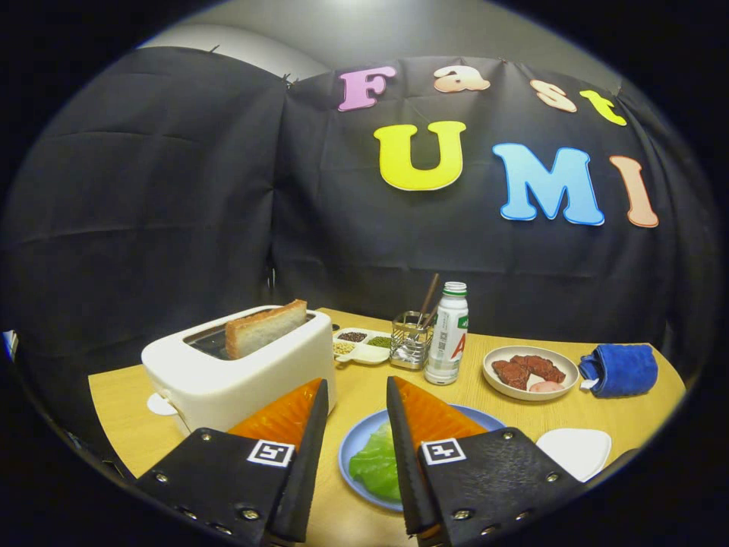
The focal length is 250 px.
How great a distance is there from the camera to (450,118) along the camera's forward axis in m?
0.643

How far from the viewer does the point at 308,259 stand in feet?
2.893

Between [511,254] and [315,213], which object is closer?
[511,254]

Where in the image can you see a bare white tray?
(578, 450)

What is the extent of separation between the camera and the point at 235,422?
128mm

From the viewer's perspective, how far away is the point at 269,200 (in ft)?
2.935

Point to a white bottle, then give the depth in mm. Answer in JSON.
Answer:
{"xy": [446, 334], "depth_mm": 371}

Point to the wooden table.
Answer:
(623, 415)

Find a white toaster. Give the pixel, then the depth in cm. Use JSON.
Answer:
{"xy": [235, 372], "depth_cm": 14.6}

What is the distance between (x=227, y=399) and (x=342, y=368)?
344 millimetres

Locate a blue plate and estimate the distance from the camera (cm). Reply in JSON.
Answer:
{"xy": [349, 448], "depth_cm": 21.3}

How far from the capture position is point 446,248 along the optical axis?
0.688 m

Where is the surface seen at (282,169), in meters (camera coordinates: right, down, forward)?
(-0.328, -0.490, 0.870)

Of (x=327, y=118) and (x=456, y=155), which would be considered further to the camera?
(x=327, y=118)

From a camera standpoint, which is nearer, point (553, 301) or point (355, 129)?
point (553, 301)

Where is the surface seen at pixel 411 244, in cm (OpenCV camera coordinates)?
(14.2, -10.2, 73.1)

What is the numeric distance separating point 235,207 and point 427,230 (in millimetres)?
666

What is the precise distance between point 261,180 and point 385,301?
2.320 ft

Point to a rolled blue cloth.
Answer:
(621,370)

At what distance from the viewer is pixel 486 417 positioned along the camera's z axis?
237 mm

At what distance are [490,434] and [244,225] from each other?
936mm

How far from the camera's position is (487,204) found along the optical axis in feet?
2.067

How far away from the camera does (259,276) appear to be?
90.2 centimetres
